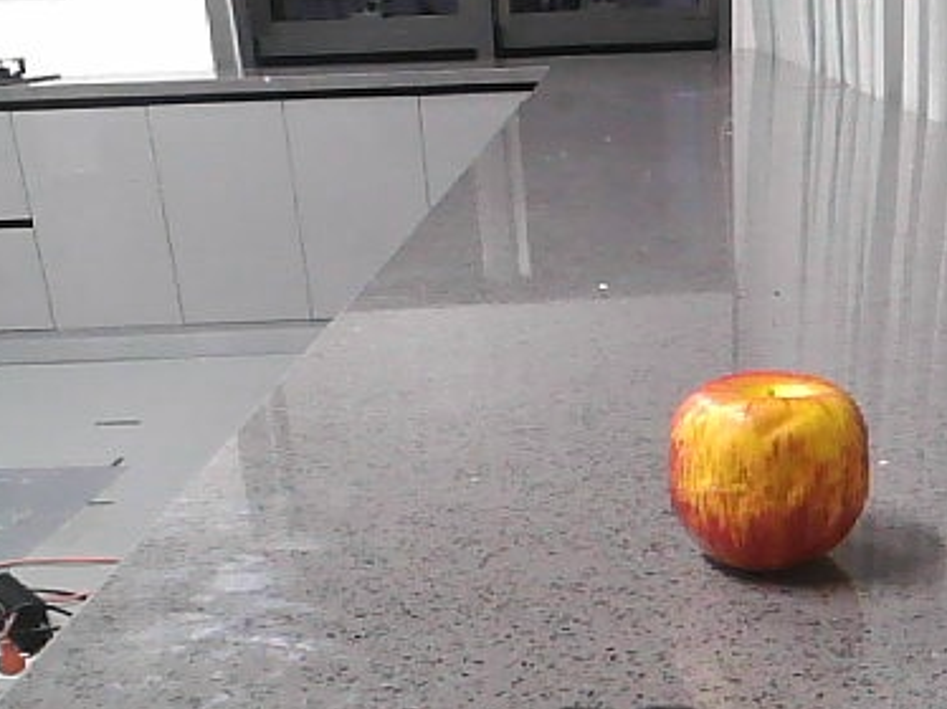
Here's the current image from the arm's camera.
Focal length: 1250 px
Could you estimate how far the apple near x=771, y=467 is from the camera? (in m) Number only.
0.419
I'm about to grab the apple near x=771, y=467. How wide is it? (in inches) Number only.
2.7
